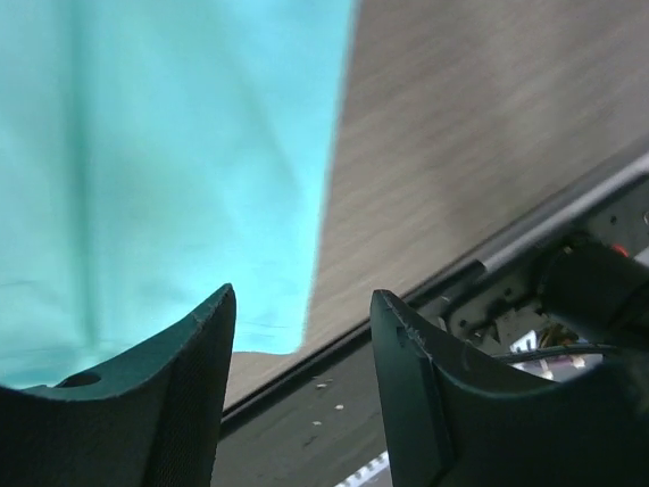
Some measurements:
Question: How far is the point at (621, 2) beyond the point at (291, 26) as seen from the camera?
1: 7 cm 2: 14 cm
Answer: 1

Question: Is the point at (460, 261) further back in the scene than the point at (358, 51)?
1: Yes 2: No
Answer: 1

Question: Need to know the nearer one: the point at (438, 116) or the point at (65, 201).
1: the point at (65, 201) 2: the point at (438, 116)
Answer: 1

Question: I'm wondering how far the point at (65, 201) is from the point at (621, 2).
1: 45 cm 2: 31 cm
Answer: 2

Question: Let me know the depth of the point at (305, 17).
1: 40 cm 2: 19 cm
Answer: 2

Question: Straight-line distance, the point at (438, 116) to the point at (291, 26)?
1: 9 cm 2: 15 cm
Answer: 1

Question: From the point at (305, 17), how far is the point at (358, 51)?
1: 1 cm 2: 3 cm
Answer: 2

